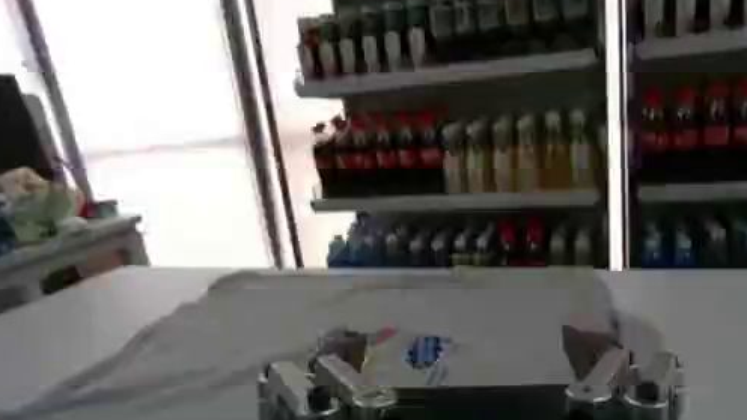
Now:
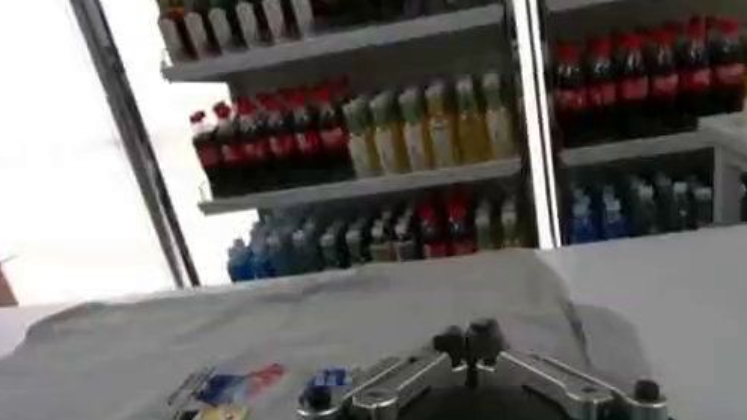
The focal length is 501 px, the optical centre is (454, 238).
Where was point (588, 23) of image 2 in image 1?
[678, 68]
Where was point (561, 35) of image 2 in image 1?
[649, 81]
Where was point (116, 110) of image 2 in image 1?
[248, 115]
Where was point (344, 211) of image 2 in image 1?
[432, 222]
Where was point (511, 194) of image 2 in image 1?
[587, 223]
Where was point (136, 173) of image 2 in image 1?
[256, 172]
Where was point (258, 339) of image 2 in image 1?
[375, 312]
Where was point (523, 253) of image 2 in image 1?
[586, 273]
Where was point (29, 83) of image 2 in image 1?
[182, 87]
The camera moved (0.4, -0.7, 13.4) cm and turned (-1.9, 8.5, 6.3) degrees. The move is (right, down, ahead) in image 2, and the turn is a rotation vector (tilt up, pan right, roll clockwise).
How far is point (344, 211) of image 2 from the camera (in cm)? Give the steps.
Match in image 1: (432, 222)
Lens distortion: small
Without the rotation = (432, 222) rotated by (1.9, -8.5, -6.3) degrees = (354, 212)
Shift in x = 354 − 344 = 10 px
Pixels from centre = 354 − 454 = -100 px
Depth = (focal length × move right − pixels from centre × move ahead) / shift = (501 × 0.4 − (-100) × 13.4) / 10 = (200.4 − (-1340)) / 10 = 1540.4 / 10 = 154.0 cm
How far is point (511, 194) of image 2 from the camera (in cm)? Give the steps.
Match in image 1: (587, 223)
Lens distortion: small
Without the rotation = (587, 223) rotated by (1.9, -8.5, -6.3) degrees = (507, 197)
Shift in x = 507 − 511 = -4 px, too small to triangulate
Estimated depth ≈ 140.7 cm
